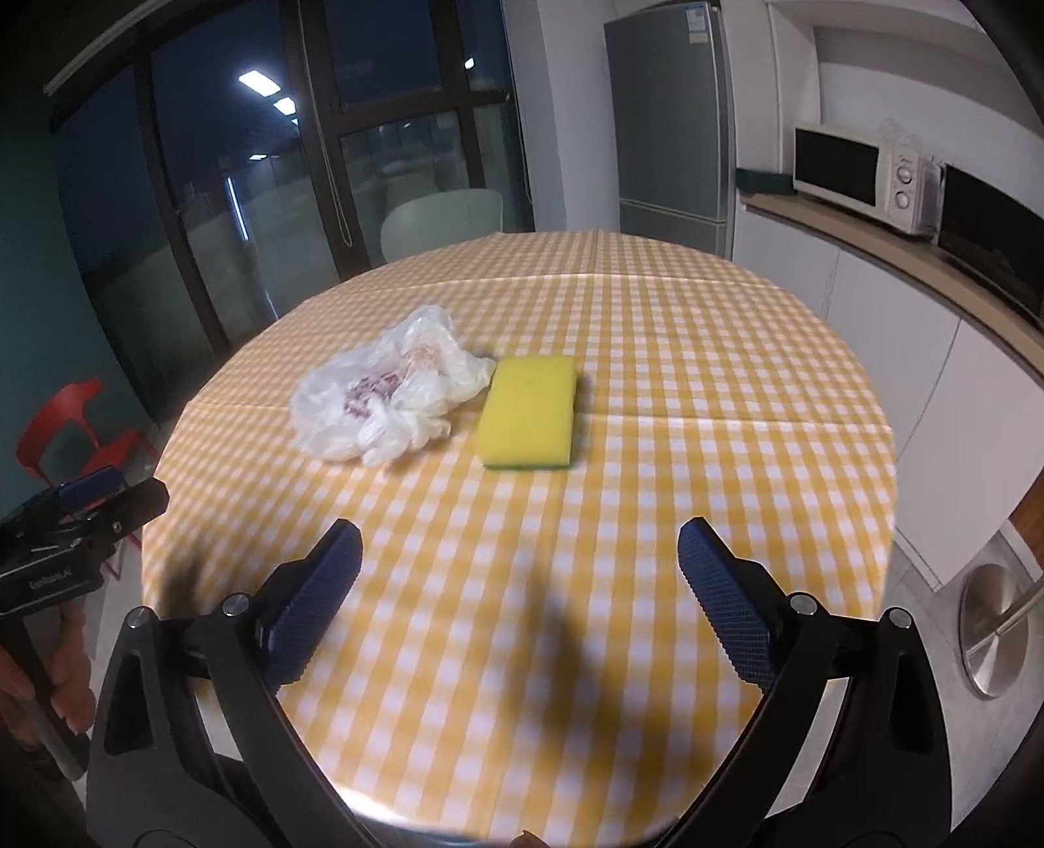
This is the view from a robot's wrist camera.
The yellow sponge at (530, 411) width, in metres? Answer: 0.060 metres.
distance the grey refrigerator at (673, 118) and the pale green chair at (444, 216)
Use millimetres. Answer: 819 millimetres.
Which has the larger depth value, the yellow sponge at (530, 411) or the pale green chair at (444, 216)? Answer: The pale green chair.
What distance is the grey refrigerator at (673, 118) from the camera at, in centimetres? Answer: 95.4 centimetres.
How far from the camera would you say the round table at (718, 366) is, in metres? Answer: 0.305 metres.
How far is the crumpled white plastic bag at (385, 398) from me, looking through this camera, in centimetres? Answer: 25.2 centimetres.
